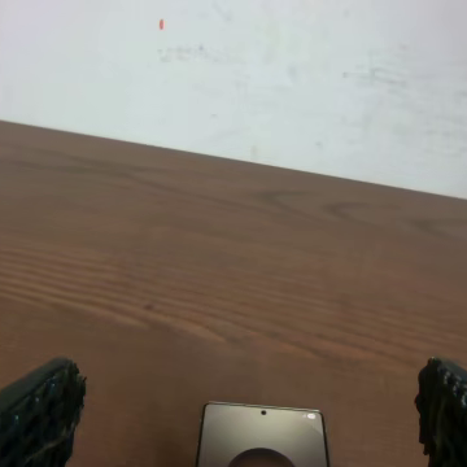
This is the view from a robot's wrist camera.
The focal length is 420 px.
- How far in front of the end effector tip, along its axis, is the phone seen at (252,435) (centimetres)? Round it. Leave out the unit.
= 10
